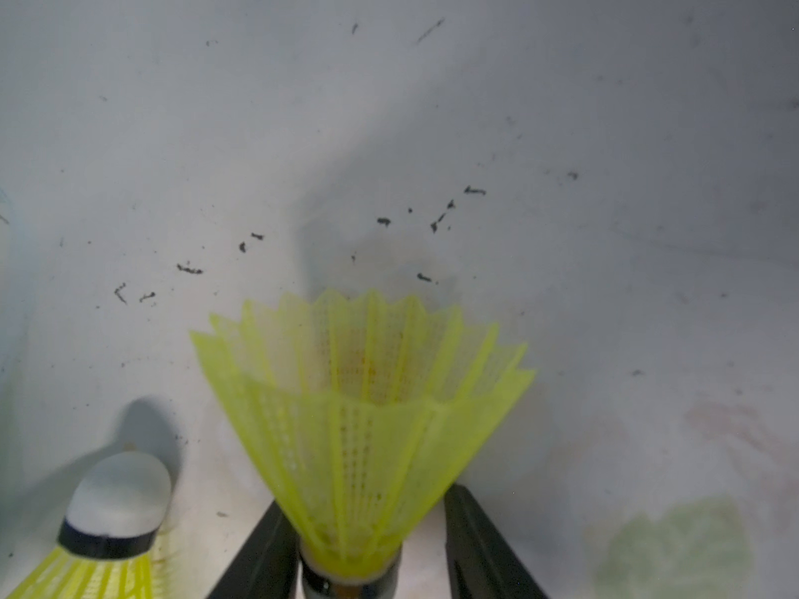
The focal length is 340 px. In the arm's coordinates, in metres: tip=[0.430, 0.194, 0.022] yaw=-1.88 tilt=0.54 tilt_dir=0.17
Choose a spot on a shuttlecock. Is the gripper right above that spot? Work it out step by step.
Shuttlecock: pixel (100, 564)
Spot straight below the gripper: (362, 499)
Offset right in the image ≈ -0.082 m
Offset up in the image ≈ -0.024 m
Image right, in the arm's axes = (cos(yaw), sin(yaw)) = (cos(-1.88), sin(-1.88)) = (-0.304, -0.953)
Image up, in the arm's axes = (-sin(yaw), cos(yaw)) = (0.953, -0.304)
Move = offset right × image right + offset up × image up = -0.082 × (-0.304, -0.953) + (-0.024) × (0.953, -0.304) = (0.002, 0.085) m
Goal = tip + move = (0.430, 0.194) + (0.002, 0.085) = (0.432, 0.279) m
Length of the move = √(0.002² + 0.085²) = 0.085 m
Lined up (within 0.02 m)? 0.085 ≥ 0.02, so no
